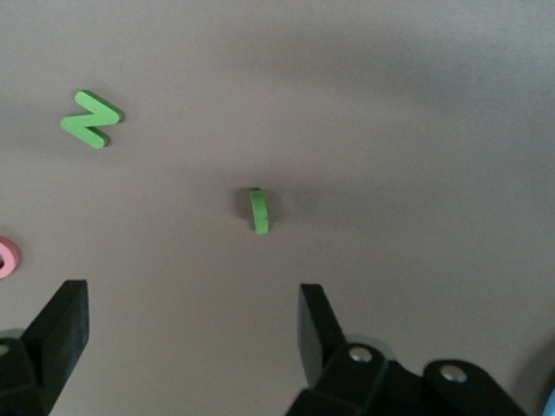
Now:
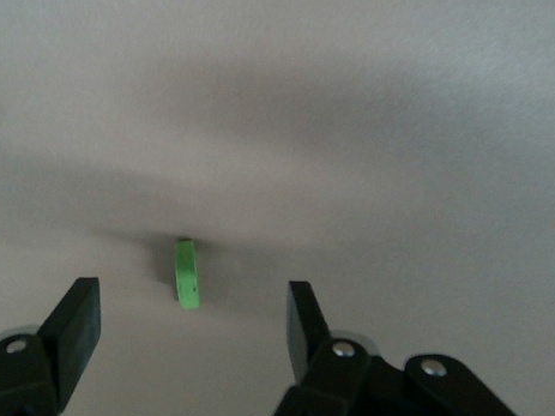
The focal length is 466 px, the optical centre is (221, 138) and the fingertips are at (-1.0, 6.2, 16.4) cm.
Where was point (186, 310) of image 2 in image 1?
[259, 236]
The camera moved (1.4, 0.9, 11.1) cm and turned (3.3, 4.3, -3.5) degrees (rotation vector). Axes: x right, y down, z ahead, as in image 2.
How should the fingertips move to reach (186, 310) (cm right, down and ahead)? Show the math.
In image 1: (259, 236)
Lens distortion: small
Corrected for the turn = (259, 236) rotated by (-3.3, -4.3, 3.5) degrees = (217, 265)
Parallax in y = 265 - 310 = -45 px
Pixels from centre = 265 - 138 = 127 px
Depth = (focal length * move down - pixels from centre * move ahead) / parallax = (466 * 0.9 - 127 * 11.1) / (-45) = (419.4 - 1409.7) / (-45) = -990.3 / (-45) = 22.0 cm
Right of the camera = (x - centre x) * depth / focal length = (186 - 221) * 22.0 / 466 = -1.7 cm
Down from the camera = (y - centre y) * depth / focal length = (310 - 138) * 22.0 / 466 = 8.1 cm
From the fingertips = (right, down, depth) - fingertips = (-1.7, 8.1, 22.0) - (-1.0, 6.2, 16.4) = (-0.7, 1.9, 5.6) cm
Would the fingertips close on that exact spot? no
